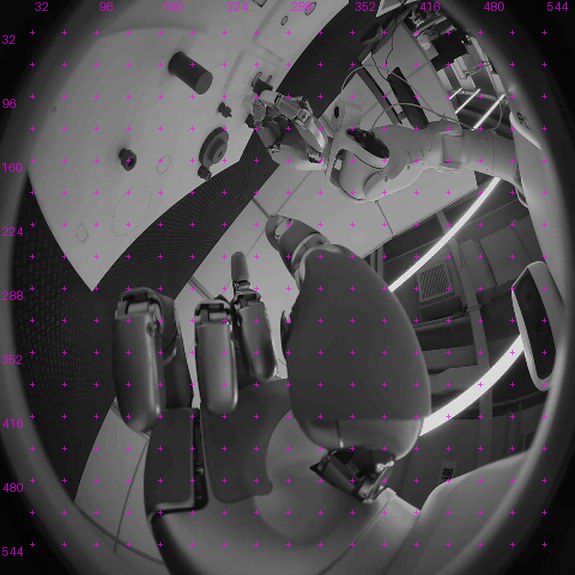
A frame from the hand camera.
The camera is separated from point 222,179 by thirty-nine centimetres.
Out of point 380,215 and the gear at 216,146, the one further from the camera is point 380,215.
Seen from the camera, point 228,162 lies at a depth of thirty-four centimetres.
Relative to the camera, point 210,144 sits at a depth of twenty centimetres.
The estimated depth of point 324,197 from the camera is one hundred thirty-five centimetres.
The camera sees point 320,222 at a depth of one hundred forty-one centimetres.
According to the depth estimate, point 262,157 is fifty-nine centimetres from the camera.
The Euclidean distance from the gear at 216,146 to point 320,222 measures one hundred thirty-one centimetres.
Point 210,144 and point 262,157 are forty-seven centimetres apart.
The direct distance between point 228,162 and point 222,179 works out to six centimetres.
